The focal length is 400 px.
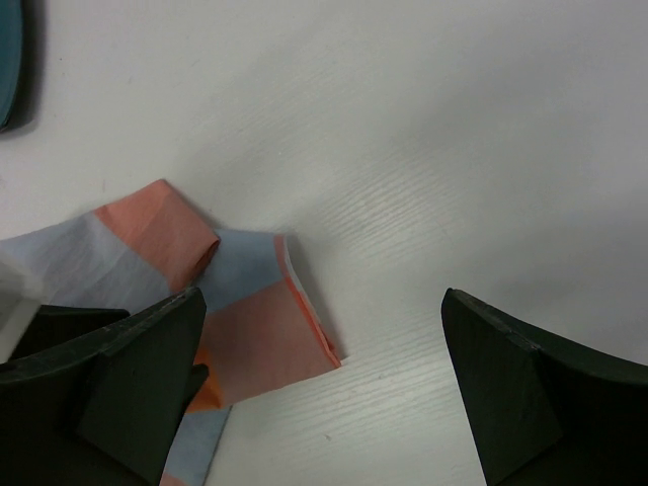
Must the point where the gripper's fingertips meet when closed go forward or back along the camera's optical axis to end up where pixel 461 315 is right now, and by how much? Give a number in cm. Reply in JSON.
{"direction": "back", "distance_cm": 2.1}

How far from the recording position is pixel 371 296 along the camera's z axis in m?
0.272

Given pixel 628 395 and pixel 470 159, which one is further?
pixel 470 159

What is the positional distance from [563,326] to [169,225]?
0.939 feet

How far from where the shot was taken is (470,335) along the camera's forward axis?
0.393 ft

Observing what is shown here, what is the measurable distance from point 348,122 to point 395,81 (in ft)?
0.130

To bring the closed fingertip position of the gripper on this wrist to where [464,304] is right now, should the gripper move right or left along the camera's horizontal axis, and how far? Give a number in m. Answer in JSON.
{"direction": "right", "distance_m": 0.045}

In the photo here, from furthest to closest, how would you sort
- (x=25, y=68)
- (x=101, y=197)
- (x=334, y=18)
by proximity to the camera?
1. (x=25, y=68)
2. (x=101, y=197)
3. (x=334, y=18)

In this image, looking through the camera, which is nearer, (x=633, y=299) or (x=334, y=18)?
(x=633, y=299)

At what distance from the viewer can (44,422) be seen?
66 millimetres

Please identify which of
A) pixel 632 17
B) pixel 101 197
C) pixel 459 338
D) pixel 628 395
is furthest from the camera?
pixel 101 197

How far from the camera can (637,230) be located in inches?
8.54

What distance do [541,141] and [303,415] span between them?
24.3 cm

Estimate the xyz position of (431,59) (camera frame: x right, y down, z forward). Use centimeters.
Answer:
(7.1, -11.6, 25.3)

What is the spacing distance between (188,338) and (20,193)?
0.377m

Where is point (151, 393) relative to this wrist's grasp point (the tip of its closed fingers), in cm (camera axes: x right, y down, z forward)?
(-4.5, 2.0, -4.3)

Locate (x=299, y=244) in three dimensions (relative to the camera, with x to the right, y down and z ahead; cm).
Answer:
(-1.5, 0.2, 29.0)

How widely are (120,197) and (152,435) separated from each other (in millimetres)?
290

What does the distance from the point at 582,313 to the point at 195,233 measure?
267 millimetres

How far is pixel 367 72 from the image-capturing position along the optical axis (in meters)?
0.268

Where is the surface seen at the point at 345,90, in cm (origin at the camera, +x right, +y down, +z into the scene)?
(1.7, -10.4, 27.3)

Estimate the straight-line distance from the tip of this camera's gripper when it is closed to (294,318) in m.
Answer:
0.138

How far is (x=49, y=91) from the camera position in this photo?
0.379 m

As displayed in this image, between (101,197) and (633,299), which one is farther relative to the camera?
(101,197)

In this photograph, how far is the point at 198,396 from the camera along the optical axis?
307mm

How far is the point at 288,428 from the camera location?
0.977 feet

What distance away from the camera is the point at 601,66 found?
0.220 meters
